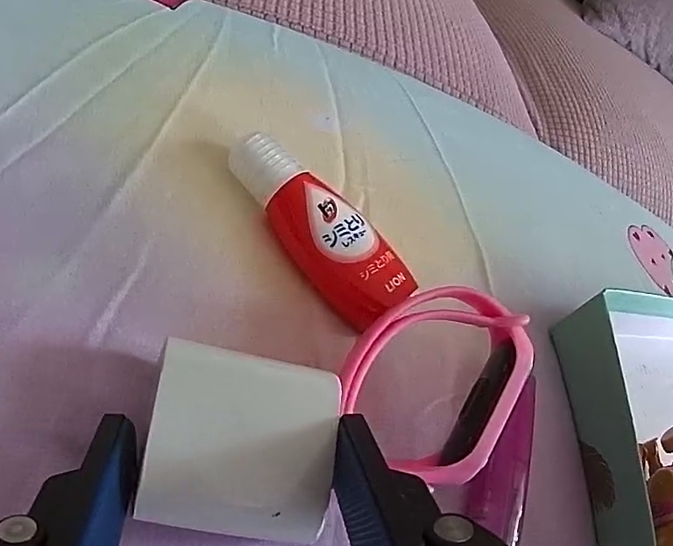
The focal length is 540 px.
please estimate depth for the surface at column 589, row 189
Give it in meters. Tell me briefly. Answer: The depth of the surface at column 589, row 189 is 0.307 meters.
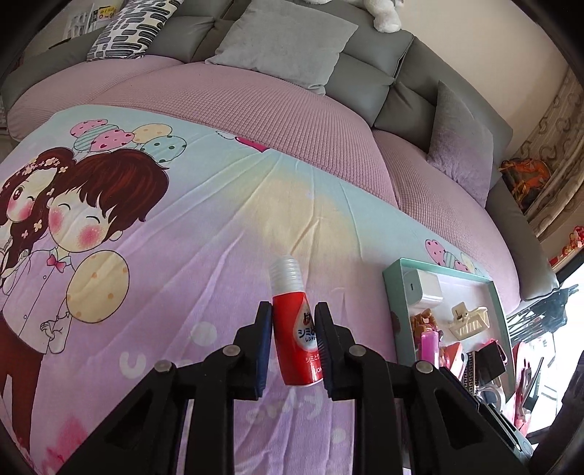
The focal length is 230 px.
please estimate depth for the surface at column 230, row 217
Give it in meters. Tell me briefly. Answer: The depth of the surface at column 230, row 217 is 0.206 meters.
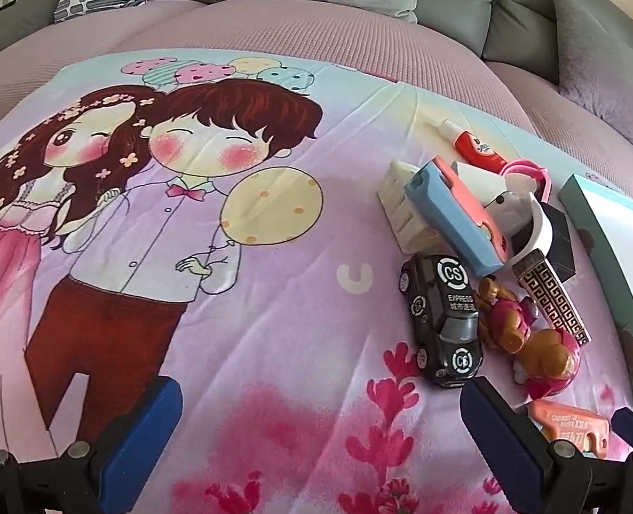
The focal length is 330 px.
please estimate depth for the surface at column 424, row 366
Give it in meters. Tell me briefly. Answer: The depth of the surface at column 424, row 366 is 0.144 meters.
